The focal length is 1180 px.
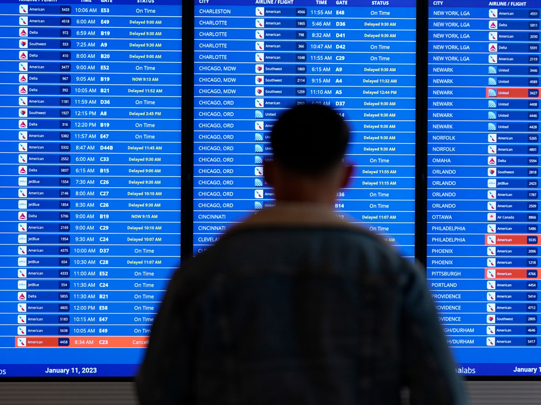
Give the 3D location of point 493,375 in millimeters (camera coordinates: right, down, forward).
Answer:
(959, 747, 5043)

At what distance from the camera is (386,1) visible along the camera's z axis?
5067 millimetres

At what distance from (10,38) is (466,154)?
2.01 meters

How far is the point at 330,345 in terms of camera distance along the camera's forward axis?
2.18 meters

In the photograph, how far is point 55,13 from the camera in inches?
199

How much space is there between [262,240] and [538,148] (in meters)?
3.10

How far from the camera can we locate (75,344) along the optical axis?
16.4 feet

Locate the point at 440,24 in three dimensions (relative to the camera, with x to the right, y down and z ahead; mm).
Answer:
(735, -771, 5065)

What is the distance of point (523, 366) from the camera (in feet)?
16.5

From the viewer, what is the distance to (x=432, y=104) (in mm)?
5054

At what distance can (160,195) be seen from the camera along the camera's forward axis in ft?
16.4

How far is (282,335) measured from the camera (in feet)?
7.25

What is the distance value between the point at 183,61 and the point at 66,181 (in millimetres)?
715

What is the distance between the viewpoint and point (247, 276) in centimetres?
220

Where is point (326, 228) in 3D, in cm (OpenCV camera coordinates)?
(11, 5, 222)

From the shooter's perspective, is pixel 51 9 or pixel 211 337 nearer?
pixel 211 337

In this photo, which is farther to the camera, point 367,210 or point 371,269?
point 367,210

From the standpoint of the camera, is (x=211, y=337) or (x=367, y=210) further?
(x=367, y=210)

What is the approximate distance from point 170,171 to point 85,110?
0.45 meters

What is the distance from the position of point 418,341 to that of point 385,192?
2819 millimetres

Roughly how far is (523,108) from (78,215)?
1.96 meters
